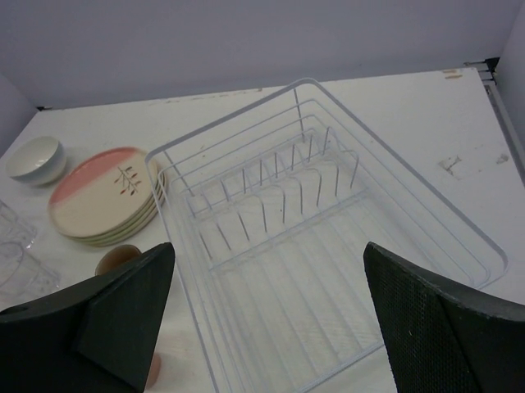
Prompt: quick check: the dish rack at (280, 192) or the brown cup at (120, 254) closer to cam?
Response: It looks like the brown cup is nearer.

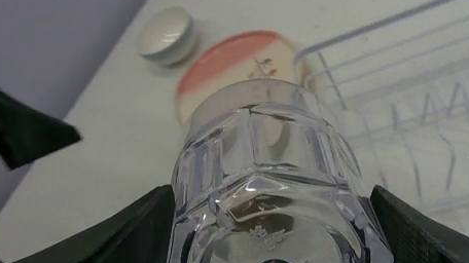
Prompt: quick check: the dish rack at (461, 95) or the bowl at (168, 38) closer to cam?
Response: It looks like the dish rack is nearer.

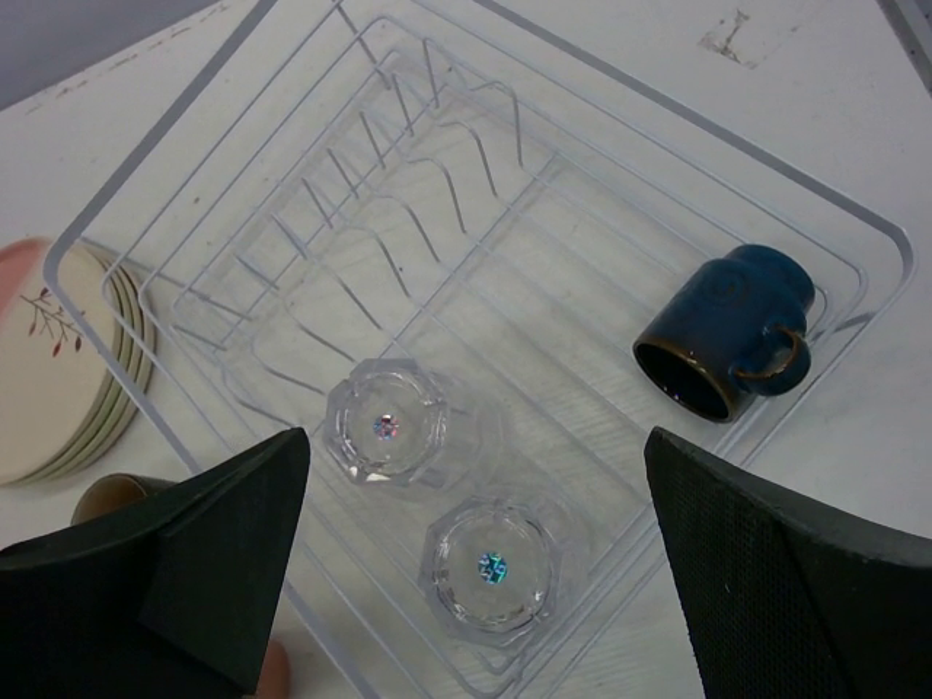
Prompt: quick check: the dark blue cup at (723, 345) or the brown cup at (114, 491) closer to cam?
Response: It looks like the dark blue cup is nearer.

